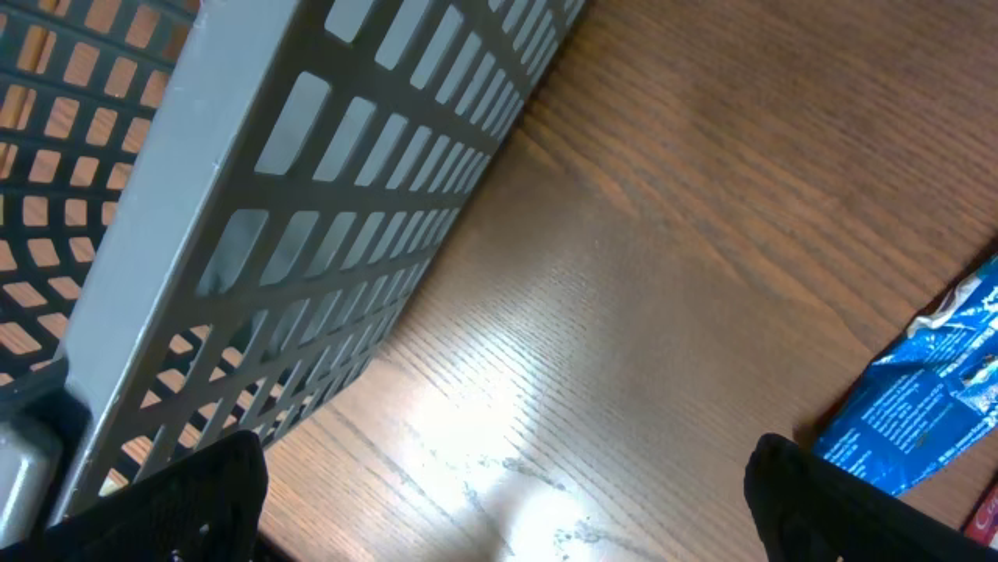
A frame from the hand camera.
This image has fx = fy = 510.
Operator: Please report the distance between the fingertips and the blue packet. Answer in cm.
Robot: 29.5cm
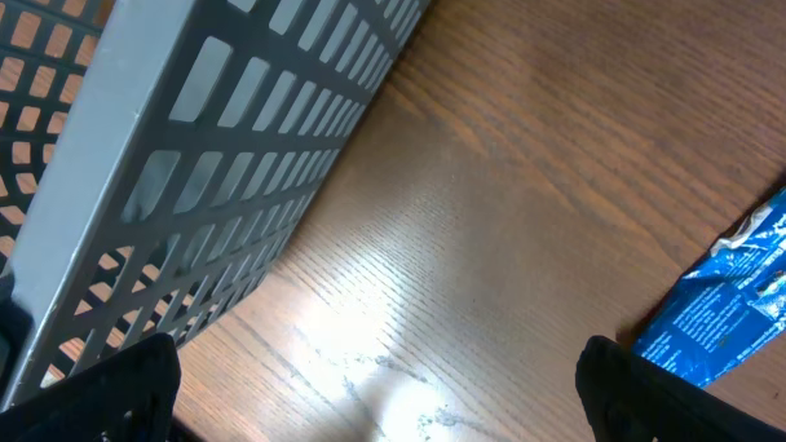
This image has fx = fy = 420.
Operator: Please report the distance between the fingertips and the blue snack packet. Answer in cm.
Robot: 29.3cm
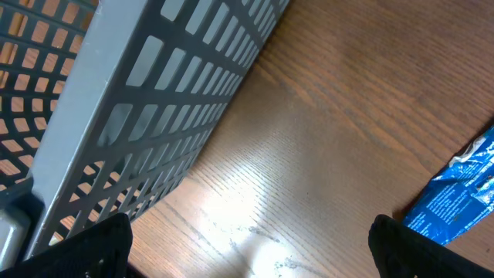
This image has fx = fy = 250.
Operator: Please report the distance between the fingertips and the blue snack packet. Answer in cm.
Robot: 29.3cm
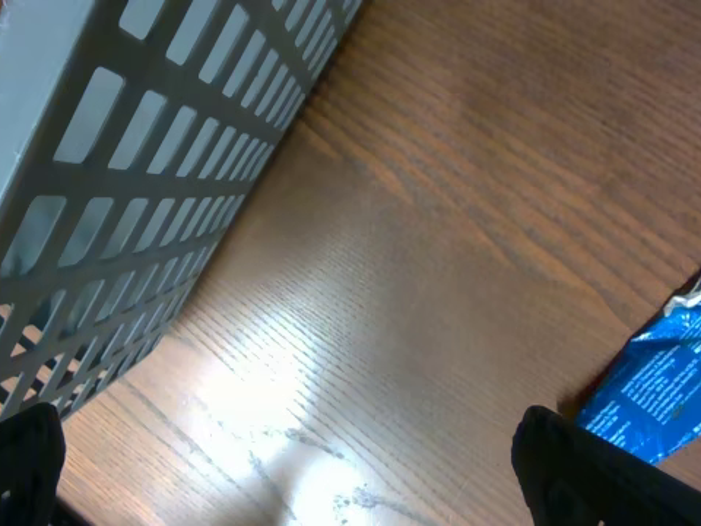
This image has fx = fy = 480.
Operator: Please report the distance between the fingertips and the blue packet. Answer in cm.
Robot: 29.5cm
